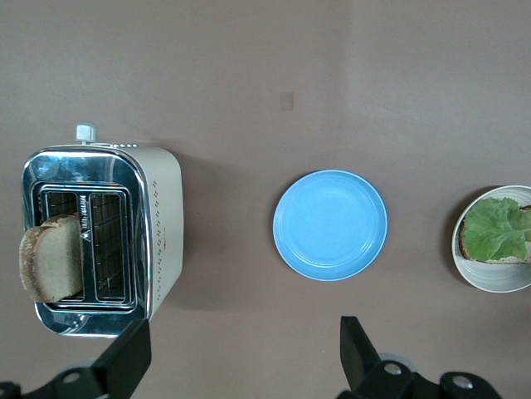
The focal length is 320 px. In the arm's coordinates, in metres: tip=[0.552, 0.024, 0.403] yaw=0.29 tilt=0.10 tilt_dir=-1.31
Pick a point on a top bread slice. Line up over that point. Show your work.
Top bread slice: pixel (51, 265)
Going straight down, the gripper lands at: (263, 193)
Error right in the picture ≈ -0.245 m
Error up in the picture ≈ -0.046 m
Picture right, in the arm's axes = (cos(yaw), sin(yaw)) = (cos(0.29), sin(0.29)) = (0.958, 0.286)
Picture up, in the arm's axes = (-sin(yaw), cos(yaw)) = (-0.286, 0.958)
Move = error right × picture right + error up × picture up = -0.245 × (0.958, 0.286) + (-0.046) × (-0.286, 0.958) = (-0.222, -0.114) m
New position = tip + move = (0.552, 0.024) + (-0.222, -0.114) = (0.330, -0.090) m
Distance to move = √((-0.222)² + (-0.114)²) = 0.250 m
Lined up before moving (within 0.02 m)? 0.250 ≥ 0.02, so no
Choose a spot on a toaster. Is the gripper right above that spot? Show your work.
Toaster: pixel (122, 189)
Going straight down, the gripper lands at: (263, 193)
Error right in the picture ≈ -0.163 m
Error up in the picture ≈ 0.038 m
Picture right, in the arm's axes = (cos(yaw), sin(yaw)) = (cos(0.29), sin(0.29)) = (0.958, 0.286)
Picture up, in the arm's axes = (-sin(yaw), cos(yaw)) = (-0.286, 0.958)
Move = error right × picture right + error up × picture up = -0.163 × (0.958, 0.286) + 0.038 × (-0.286, 0.958) = (-0.167, -0.010) m
New position = tip + move = (0.552, 0.024) + (-0.167, -0.010) = (0.385, 0.014) m
Distance to move = √((-0.167)² + (-0.010)²) = 0.167 m
Lined up (within 0.02 m)? 0.167 ≥ 0.02, so no
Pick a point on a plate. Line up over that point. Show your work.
Plate: pixel (330, 216)
Going straight down, the gripper lands at: (263, 193)
Error right in the picture ≈ 0.119 m
Error up in the picture ≈ -0.043 m
Picture right, in the arm's axes = (cos(yaw), sin(yaw)) = (cos(0.29), sin(0.29)) = (0.958, 0.286)
Picture up, in the arm's axes = (-sin(yaw), cos(yaw)) = (-0.286, 0.958)
Move = error right × picture right + error up × picture up = 0.119 × (0.958, 0.286) + (-0.043) × (-0.286, 0.958) = (0.126, -0.007) m
New position = tip + move = (0.552, 0.024) + (0.126, -0.007) = (0.678, 0.017) m
Distance to move = √(0.126² + (-0.007)²) = 0.126 m
Lined up before moving (within 0.02 m)? 0.126 ≥ 0.02, so no
